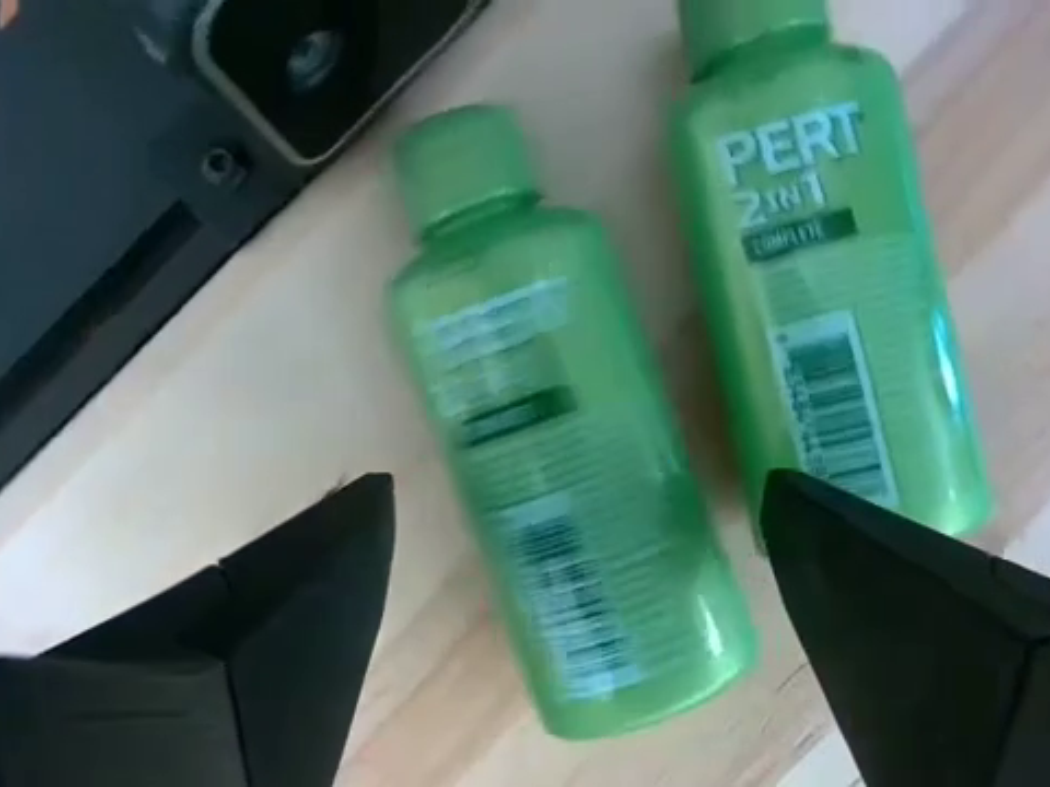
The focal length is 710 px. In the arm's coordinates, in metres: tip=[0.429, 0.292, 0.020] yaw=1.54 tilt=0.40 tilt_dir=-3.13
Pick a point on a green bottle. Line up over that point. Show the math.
Green bottle: pixel (626, 613)
Where the gripper would land: (596, 509)
Offset right in the picture ≈ 0.004 m
Offset up in the picture ≈ -0.014 m
Picture right, in the arm's axes = (cos(yaw), sin(yaw)) = (cos(1.54), sin(1.54)) = (0.031, 1.000)
Picture up, in the arm's axes = (-sin(yaw), cos(yaw)) = (-1.000, 0.031)
Move = offset right × picture right + offset up × picture up = 0.004 × (0.031, 1.000) + (-0.014) × (-1.000, 0.031) = (0.014, 0.004) m
Goal = tip + move = (0.429, 0.292) + (0.014, 0.004) = (0.443, 0.296) m
Length of the move = √(0.014² + 0.004²) = 0.015 m
Lined up before the move (within 0.02 m)? 0.015 < 0.02, so yes
